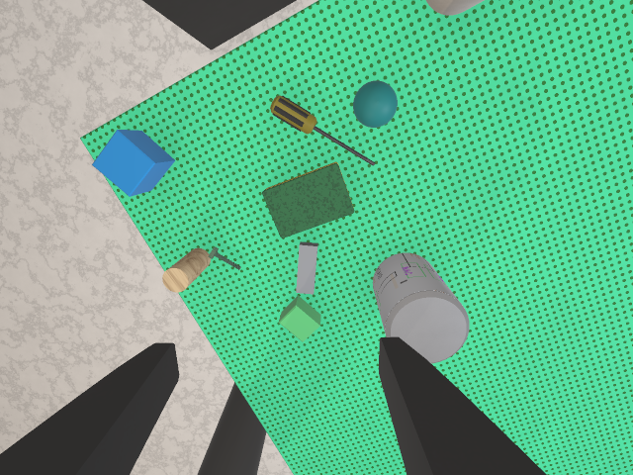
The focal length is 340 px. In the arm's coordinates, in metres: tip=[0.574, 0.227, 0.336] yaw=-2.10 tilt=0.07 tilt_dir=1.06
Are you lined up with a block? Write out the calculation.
Block: at (307, 267)
Going straight down, the gripper lands at: (318, 195)
Offset right in the picture ≈ -0.016 m
Offset up in the picture ≈ -0.086 m
Picture right, in the arm's axes = (cos(yaw), sin(yaw)) = (cos(-2.10), sin(-2.10)) = (-0.505, -0.863)
Picture up, in the arm's axes = (-sin(yaw), cos(yaw)) = (0.863, -0.505)
Move = offset right × picture right + offset up × picture up = -0.016 × (-0.505, -0.863) + (-0.086) × (0.863, -0.505) = (-0.066, 0.057) m
New position = tip + move = (0.574, 0.227) + (-0.066, 0.057) = (0.508, 0.284) m
Length of the move = √((-0.066)² + 0.057²) = 0.087 m
Lined up (within 0.02 m)? 0.087 ≥ 0.02, so no
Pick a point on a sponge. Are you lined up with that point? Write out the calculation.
Sponge: at (309, 200)
Going straight down, the gripper lands at: (318, 195)
Offset right in the picture ≈ -0.011 m
Offset up in the picture ≈ -0.005 m
Picture right, in the arm's axes = (cos(yaw), sin(yaw)) = (cos(-2.10), sin(-2.10)) = (-0.505, -0.863)
Picture up, in the arm's axes = (-sin(yaw), cos(yaw)) = (0.863, -0.505)
Move = offset right × picture right + offset up × picture up = -0.011 × (-0.505, -0.863) + (-0.005) × (0.863, -0.505) = (0.001, 0.012) m
New position = tip + move = (0.574, 0.227) + (0.001, 0.012) = (0.575, 0.239) m
Length of the move = √(0.001² + 0.012²) = 0.012 m
Lined up (within 0.02 m)? 0.012 < 0.02, so yes
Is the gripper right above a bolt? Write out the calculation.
Bolt: at (222, 257)
Going straight down, the gripper lands at: (318, 195)
Offset right in the picture ≈ -0.116 m
Offset up in the picture ≈ -0.075 m
Picture right, in the arm's axes = (cos(yaw), sin(yaw)) = (cos(-2.10), sin(-2.10)) = (-0.505, -0.863)
Picture up, in the arm's axes = (-sin(yaw), cos(yaw)) = (0.863, -0.505)
Move = offset right × picture right + offset up × picture up = -0.116 × (-0.505, -0.863) + (-0.075) × (0.863, -0.505) = (-0.006, 0.138) m
New position = tip + move = (0.574, 0.227) + (-0.006, 0.138) = (0.568, 0.365) m
Length of the move = √((-0.006)² + 0.138²) = 0.138 m
Lined up (within 0.02 m)? 0.138 ≥ 0.02, so no
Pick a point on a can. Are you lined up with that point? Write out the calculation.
Can: at (419, 307)
Going straight down, the gripper lands at: (318, 195)
Offset right in the picture ≈ 0.089 m
Offset up in the picture ≈ -0.085 m
Picture right, in the arm's axes = (cos(yaw), sin(yaw)) = (cos(-2.10), sin(-2.10)) = (-0.505, -0.863)
Picture up, in the arm's axes = (-sin(yaw), cos(yaw)) = (0.863, -0.505)
Move = offset right × picture right + offset up × picture up = 0.089 × (-0.505, -0.863) + (-0.085) × (0.863, -0.505) = (-0.118, -0.034) m
New position = tip + move = (0.574, 0.227) + (-0.118, -0.034) = (0.456, 0.193) m
Length of the move = √((-0.118)² + (-0.034)²) = 0.123 m
Lined up (within 0.02 m)? 0.123 ≥ 0.02, so no
